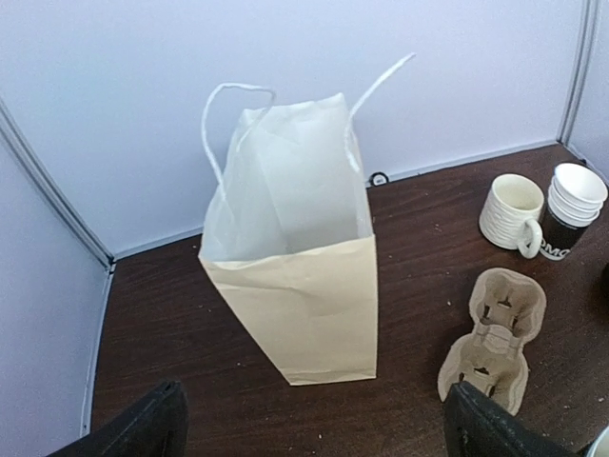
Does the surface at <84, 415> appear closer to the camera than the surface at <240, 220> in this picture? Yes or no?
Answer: no
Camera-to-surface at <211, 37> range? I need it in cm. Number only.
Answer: 40.4
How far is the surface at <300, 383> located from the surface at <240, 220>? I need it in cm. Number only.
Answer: 22.9
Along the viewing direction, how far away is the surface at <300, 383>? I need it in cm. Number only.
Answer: 37.9
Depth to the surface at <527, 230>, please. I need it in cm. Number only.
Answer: 40.9
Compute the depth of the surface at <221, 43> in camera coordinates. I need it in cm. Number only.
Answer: 41.4
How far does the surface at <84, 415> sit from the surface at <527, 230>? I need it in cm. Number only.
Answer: 78.1
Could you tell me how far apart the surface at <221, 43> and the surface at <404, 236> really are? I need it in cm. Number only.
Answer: 42.9
